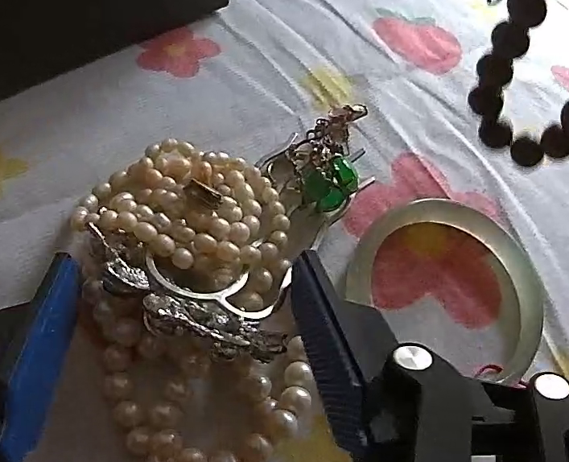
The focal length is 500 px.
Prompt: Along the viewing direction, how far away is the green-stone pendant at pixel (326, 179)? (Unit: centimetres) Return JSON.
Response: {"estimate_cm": 15.3}

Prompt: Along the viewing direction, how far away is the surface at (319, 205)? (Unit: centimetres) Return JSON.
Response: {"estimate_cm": 15.6}

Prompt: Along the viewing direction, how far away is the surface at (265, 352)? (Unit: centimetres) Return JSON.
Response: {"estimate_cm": 11.4}

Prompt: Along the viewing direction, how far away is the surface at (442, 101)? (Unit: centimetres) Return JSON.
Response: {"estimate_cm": 20.8}

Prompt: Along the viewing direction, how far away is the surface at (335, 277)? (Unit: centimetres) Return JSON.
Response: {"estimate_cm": 15.1}

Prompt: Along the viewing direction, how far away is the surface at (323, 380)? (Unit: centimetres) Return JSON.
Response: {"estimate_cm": 9.6}

